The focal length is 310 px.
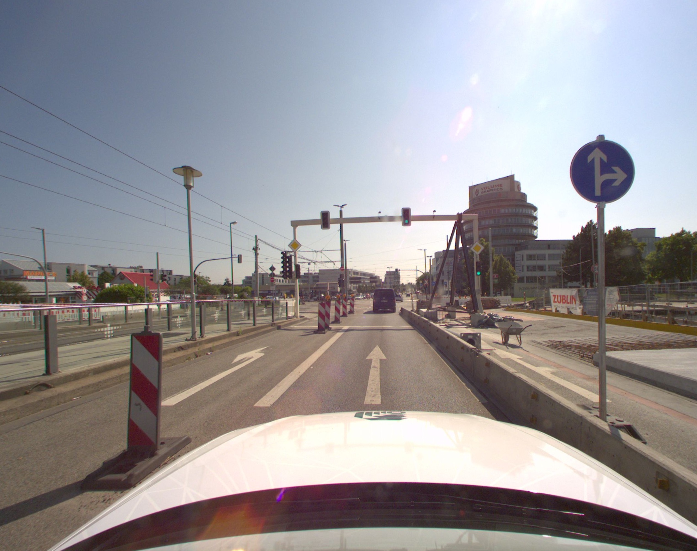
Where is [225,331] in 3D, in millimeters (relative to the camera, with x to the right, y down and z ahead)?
(-3974, 1824, 10511)

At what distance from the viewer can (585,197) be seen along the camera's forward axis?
9.34 feet

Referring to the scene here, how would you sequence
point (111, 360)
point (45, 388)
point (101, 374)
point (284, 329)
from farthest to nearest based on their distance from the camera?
point (284, 329), point (111, 360), point (101, 374), point (45, 388)

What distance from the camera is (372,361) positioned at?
7025 mm

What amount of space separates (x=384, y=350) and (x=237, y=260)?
34.8 metres

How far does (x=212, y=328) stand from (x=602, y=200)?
11701mm

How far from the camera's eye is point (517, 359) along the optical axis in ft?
21.9

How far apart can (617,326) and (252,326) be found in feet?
46.8

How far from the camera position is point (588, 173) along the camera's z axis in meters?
2.85

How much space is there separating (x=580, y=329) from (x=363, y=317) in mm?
11960

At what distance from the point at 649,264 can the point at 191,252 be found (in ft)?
275

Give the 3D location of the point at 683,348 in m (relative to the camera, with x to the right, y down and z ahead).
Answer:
(7.14, 1.52, 5.99)

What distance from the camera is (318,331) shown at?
488 inches

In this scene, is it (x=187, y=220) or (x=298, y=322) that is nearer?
(x=187, y=220)

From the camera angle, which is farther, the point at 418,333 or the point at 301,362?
the point at 418,333

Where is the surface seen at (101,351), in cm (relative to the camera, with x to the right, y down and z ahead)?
(-528, 164, 717)

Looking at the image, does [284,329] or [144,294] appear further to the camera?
[144,294]

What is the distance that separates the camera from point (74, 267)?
8634 centimetres

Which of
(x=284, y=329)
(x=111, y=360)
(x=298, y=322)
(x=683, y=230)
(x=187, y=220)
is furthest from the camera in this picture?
(x=683, y=230)

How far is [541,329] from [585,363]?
632cm

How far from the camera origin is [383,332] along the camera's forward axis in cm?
1222

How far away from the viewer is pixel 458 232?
1826 cm

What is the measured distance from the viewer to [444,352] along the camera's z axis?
7572 millimetres
